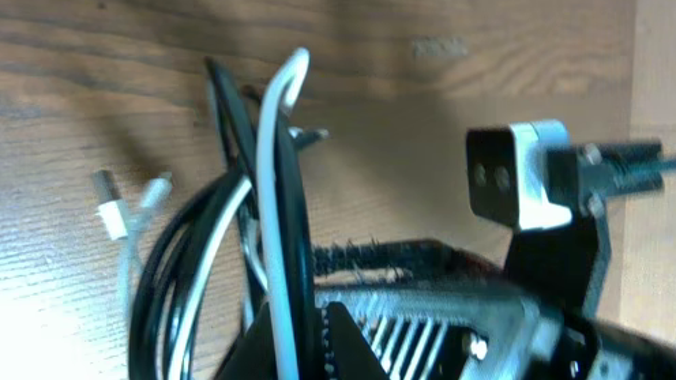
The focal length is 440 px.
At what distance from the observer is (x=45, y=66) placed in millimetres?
204

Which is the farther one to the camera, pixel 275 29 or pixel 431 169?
pixel 431 169

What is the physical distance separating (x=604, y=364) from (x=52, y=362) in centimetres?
24.8

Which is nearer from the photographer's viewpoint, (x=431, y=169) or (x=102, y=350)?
(x=102, y=350)

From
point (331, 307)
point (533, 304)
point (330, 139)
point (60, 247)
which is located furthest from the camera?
point (330, 139)

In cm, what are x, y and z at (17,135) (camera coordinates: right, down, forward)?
(-15.4, -2.6, 20.0)

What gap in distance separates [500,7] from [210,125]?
1.143 ft

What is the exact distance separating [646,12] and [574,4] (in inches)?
8.84

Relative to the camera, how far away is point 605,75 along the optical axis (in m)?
0.67

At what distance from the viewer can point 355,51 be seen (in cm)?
33.6

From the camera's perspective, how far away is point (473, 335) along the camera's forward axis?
15.0 centimetres

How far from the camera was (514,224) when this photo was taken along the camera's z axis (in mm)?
174

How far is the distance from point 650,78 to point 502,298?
74.8cm

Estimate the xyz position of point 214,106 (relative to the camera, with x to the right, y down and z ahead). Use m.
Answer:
(-0.076, -0.051, 0.265)

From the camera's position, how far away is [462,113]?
1.440ft

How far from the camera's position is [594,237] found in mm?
170

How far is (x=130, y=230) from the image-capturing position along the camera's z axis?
0.771ft

